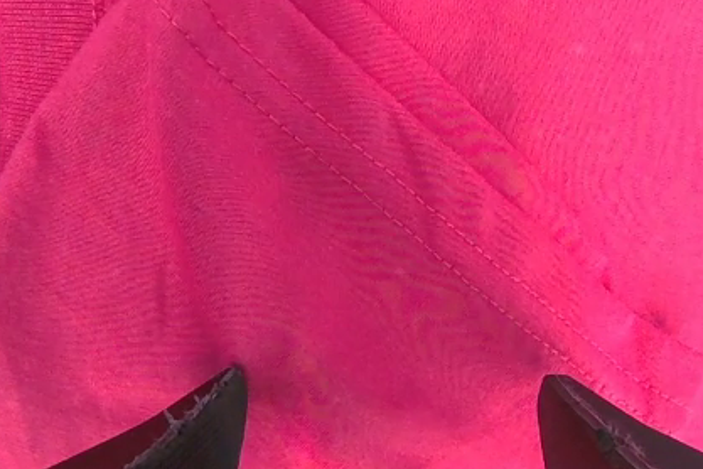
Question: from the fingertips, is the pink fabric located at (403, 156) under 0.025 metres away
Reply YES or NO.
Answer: NO

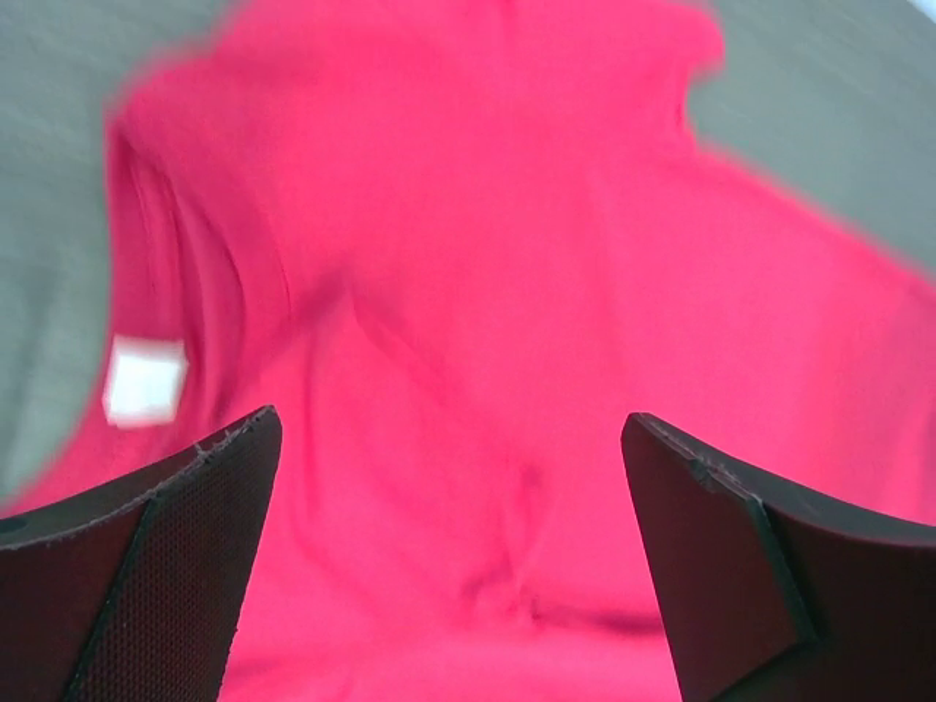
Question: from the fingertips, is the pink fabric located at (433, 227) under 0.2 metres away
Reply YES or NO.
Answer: YES

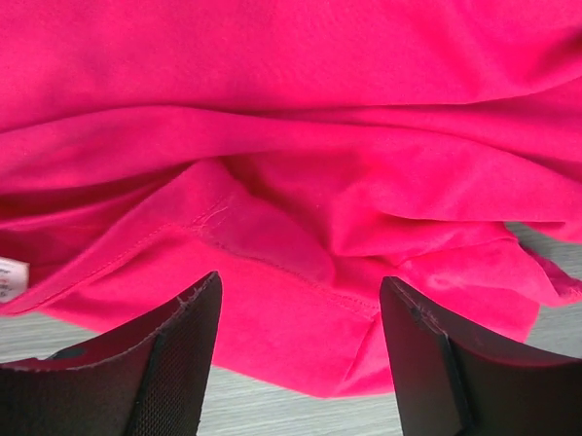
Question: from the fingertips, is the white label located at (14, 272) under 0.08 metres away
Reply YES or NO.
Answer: NO

